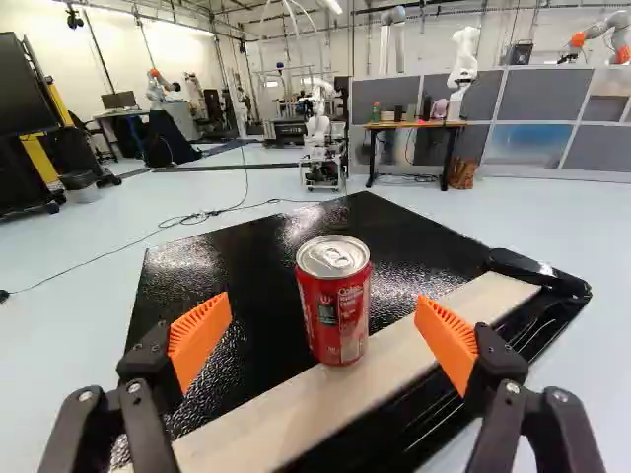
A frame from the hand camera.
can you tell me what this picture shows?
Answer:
a gripper with two orange fingers is positioned around a red soda can on a black table with a pale strip along it, with robot arms and desks in the background of a lab.
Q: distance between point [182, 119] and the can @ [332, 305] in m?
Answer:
8.0 m
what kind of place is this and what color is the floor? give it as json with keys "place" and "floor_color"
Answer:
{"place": "robotics lab", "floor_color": "light grey"}
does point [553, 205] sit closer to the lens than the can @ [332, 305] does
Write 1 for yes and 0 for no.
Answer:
0
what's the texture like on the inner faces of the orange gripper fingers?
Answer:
ridged, with parallel grooves
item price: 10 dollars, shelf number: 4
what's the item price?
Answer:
10 dollars
